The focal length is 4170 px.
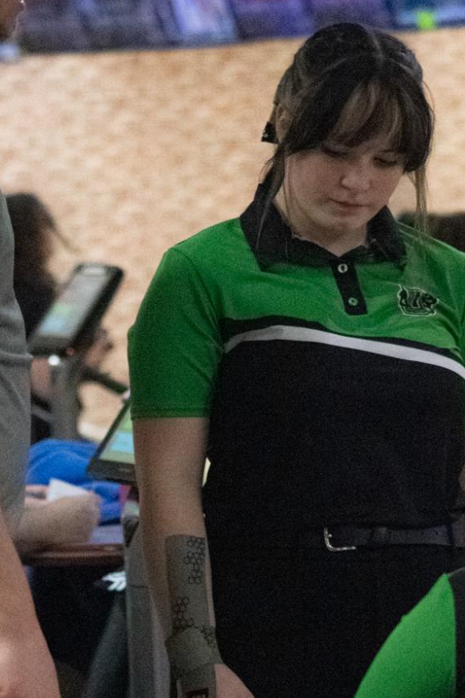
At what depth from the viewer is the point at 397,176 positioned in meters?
4.79

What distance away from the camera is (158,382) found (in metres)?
4.65

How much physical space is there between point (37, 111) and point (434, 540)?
1863cm

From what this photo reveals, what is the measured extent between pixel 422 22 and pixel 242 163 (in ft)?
24.8

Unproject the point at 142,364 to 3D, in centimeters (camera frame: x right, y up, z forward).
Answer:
(-10, -2, 467)

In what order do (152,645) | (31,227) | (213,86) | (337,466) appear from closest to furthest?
1. (337,466)
2. (152,645)
3. (31,227)
4. (213,86)

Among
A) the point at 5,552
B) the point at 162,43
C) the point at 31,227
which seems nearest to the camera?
the point at 5,552

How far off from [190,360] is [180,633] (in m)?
0.30

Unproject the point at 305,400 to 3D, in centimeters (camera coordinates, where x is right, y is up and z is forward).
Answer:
(8, -6, 458)

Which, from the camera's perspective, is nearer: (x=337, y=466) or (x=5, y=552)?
(x=5, y=552)

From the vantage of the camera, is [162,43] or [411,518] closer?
[411,518]

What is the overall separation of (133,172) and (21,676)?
1955cm

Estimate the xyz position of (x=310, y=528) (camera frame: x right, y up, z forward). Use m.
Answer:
(0.09, -0.20, 4.54)

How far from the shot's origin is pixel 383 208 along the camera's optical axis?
481 cm

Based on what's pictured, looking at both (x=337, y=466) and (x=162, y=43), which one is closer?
(x=337, y=466)

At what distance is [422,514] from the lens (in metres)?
4.61

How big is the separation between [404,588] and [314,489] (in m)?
0.15

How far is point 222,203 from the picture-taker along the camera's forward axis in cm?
2326

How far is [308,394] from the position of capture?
458cm

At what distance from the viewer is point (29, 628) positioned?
3.77 meters

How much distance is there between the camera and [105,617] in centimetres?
955

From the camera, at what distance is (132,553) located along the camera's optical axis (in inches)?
267

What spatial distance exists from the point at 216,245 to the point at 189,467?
264 millimetres
